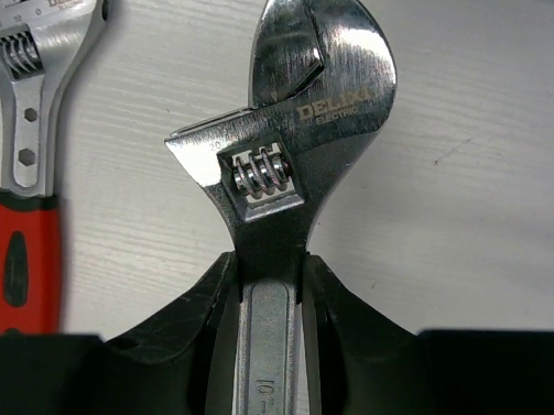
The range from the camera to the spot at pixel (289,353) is 6.1 inches.
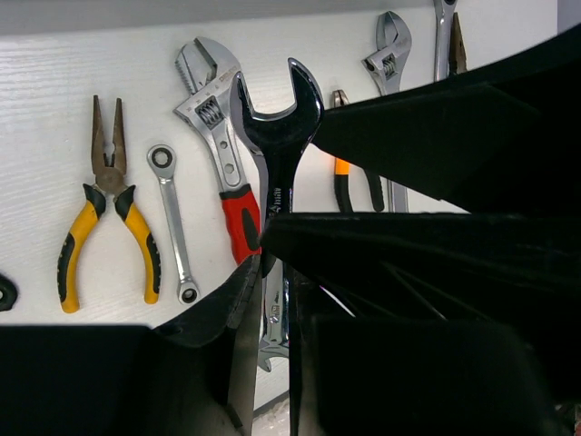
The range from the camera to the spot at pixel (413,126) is 4.8 inches.
